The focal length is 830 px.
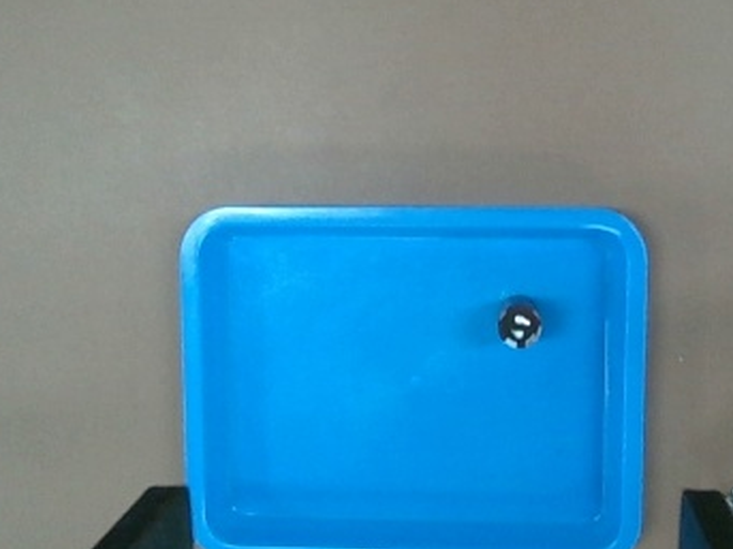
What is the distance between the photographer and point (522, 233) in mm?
597

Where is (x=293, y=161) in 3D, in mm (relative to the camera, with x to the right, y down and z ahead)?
(-52, -84, 623)

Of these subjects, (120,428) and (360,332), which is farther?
(120,428)

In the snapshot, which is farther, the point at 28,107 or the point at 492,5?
the point at 28,107

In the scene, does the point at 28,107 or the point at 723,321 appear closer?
the point at 723,321

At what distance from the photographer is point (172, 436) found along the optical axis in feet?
2.185

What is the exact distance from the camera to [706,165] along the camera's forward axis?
1.882 ft

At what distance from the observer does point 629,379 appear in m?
0.577

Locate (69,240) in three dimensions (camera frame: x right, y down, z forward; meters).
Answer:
(-0.220, -0.027, 0.659)

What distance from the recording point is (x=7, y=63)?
649 mm

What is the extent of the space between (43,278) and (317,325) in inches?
8.31

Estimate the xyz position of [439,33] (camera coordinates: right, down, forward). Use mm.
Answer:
(53, -176, 593)

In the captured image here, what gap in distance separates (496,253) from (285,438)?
0.702 ft

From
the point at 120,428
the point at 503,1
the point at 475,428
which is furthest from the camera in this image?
the point at 120,428

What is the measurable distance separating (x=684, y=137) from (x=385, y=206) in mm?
225

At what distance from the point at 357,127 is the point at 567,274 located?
0.189 meters

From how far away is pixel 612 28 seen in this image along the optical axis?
572 millimetres

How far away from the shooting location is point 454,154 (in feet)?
1.978

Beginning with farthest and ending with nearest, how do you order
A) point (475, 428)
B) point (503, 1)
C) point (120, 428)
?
point (120, 428), point (475, 428), point (503, 1)

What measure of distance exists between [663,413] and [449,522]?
182 mm

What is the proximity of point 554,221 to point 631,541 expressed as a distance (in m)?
0.243

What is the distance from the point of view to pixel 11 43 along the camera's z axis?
646 mm

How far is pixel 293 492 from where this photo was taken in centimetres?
65.6
